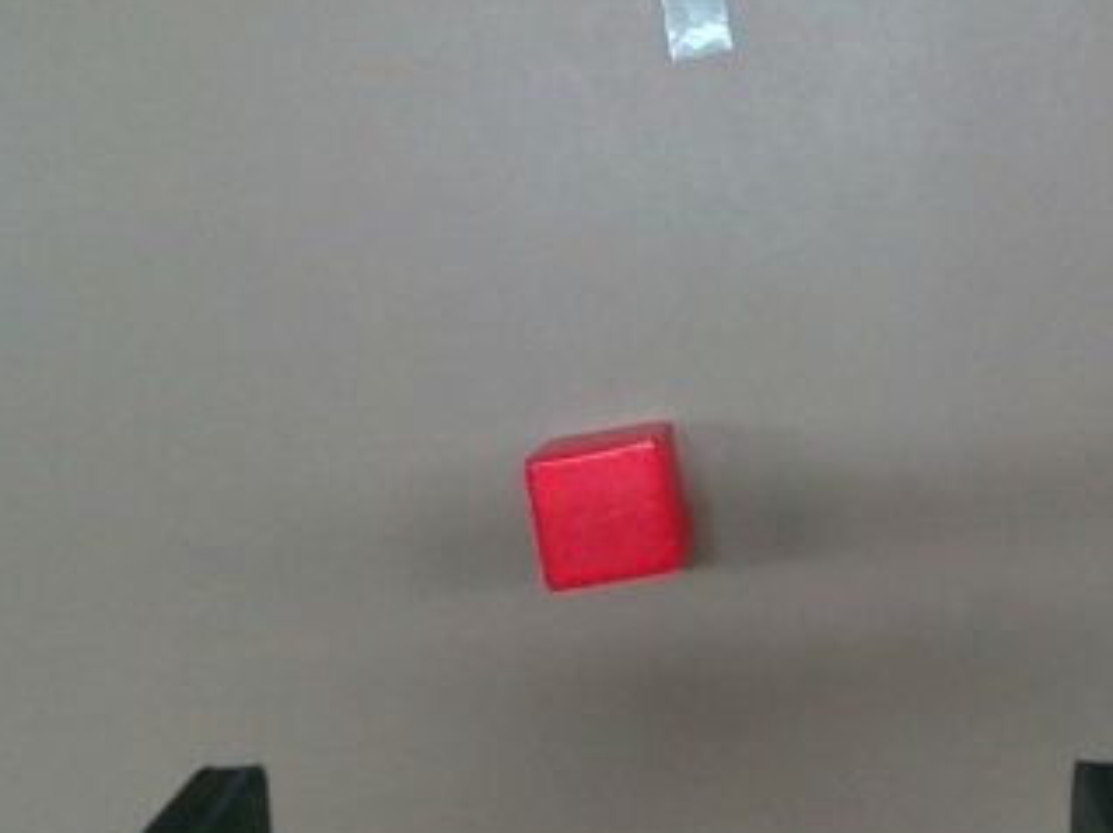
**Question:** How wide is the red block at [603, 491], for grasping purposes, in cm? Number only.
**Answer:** 5.2

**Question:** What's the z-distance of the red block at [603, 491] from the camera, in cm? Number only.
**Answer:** 47.9

